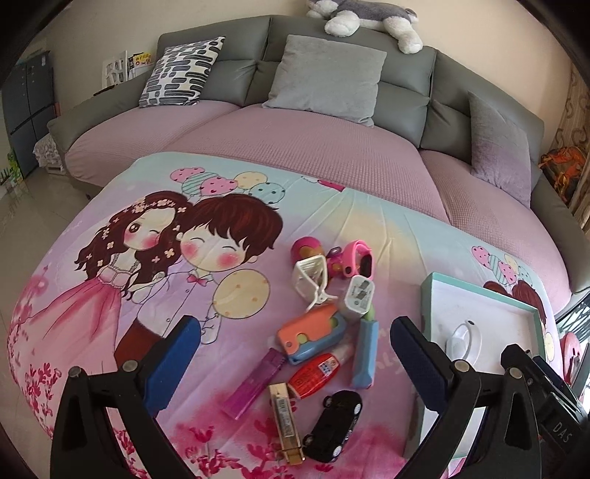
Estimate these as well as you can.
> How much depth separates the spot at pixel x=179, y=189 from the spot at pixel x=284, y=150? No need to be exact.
15 cm
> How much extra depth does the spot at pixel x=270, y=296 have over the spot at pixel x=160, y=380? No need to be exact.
19 cm
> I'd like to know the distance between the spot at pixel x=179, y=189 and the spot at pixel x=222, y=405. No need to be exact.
33 cm
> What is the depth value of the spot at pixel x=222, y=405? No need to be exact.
17 cm
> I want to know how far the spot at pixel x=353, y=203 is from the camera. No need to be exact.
37 cm
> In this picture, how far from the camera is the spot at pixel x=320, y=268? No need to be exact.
23 cm
